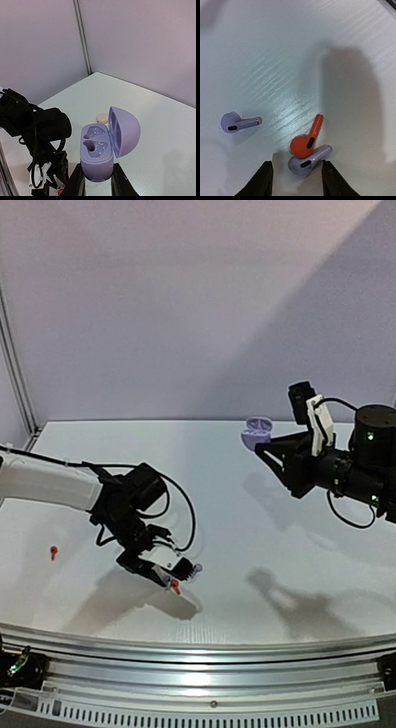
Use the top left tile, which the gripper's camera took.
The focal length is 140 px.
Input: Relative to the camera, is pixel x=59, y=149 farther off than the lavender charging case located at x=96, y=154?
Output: Yes
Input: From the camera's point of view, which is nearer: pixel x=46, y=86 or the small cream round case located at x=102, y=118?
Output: small cream round case located at x=102, y=118
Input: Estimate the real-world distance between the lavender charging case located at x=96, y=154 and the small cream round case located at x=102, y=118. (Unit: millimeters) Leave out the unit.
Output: 468
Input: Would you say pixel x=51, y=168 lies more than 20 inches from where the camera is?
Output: No
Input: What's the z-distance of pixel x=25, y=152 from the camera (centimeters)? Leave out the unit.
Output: 45.6
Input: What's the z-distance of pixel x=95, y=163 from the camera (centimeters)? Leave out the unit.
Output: 7.2
